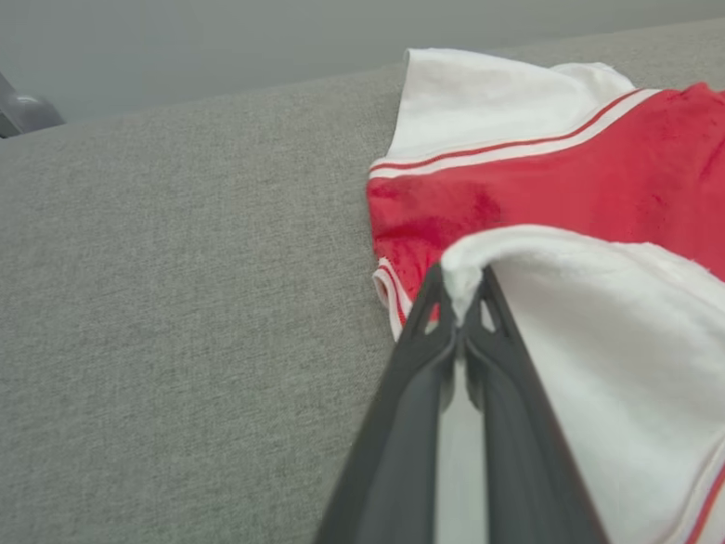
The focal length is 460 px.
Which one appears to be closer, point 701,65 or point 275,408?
point 275,408

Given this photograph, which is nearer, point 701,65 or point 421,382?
point 421,382

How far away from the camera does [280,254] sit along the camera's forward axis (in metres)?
0.207

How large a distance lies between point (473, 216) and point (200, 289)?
0.389ft

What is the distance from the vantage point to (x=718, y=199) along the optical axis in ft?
0.612

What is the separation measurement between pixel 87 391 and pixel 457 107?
0.681ft

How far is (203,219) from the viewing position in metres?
0.226

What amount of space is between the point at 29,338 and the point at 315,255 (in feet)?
0.385

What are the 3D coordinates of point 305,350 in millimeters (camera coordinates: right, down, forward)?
(-21, 30, 181)

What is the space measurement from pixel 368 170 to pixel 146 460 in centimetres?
15.1

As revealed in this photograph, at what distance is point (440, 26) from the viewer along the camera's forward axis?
0.493 m

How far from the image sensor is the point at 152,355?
19.0cm

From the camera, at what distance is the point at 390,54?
0.516 meters

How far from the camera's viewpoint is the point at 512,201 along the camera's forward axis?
0.605ft

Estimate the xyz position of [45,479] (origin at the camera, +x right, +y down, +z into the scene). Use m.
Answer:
(-0.106, 0.070, 0.171)

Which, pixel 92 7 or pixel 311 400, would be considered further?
pixel 92 7

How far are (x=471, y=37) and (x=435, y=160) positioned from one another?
383 millimetres

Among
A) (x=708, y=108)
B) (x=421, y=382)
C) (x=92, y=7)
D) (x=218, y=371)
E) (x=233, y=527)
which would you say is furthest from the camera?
(x=92, y=7)

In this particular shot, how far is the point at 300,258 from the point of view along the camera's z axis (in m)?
0.205

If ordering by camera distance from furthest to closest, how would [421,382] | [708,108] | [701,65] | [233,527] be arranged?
[701,65]
[708,108]
[233,527]
[421,382]

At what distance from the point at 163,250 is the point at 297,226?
0.060 m

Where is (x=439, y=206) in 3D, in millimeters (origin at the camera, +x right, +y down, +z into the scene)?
(33, -28, 189)

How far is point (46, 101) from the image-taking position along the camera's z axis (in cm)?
53.3
